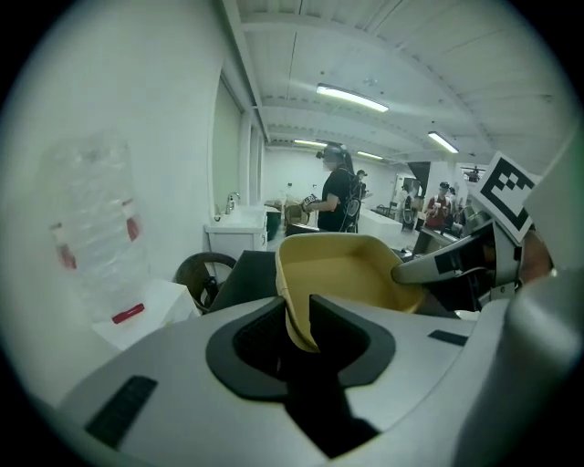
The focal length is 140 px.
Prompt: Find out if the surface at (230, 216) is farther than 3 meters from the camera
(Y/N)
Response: N

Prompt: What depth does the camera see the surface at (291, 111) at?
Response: 2.72 meters

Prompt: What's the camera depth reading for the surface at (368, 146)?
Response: 4.05 meters

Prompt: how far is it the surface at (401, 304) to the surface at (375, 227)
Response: 3.11 meters

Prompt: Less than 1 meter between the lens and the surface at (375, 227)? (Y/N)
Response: N

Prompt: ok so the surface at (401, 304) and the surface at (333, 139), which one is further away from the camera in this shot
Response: the surface at (333, 139)

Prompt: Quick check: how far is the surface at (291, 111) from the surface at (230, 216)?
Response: 3.11 meters

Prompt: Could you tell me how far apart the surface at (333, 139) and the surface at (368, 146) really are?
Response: 1.32 meters

